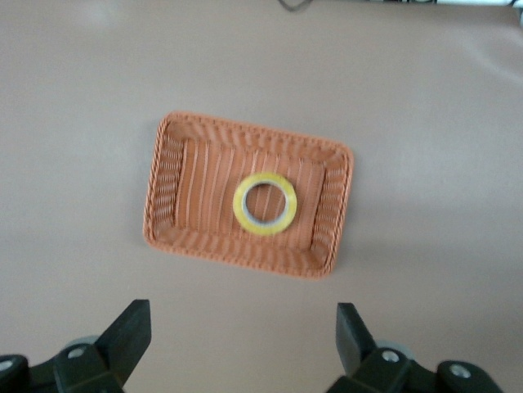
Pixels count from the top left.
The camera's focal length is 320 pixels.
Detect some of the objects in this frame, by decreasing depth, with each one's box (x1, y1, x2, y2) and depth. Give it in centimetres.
- orange wicker basket: [144, 112, 353, 278]; 60.7 cm
- yellow tape roll: [233, 172, 297, 236]; 58.5 cm

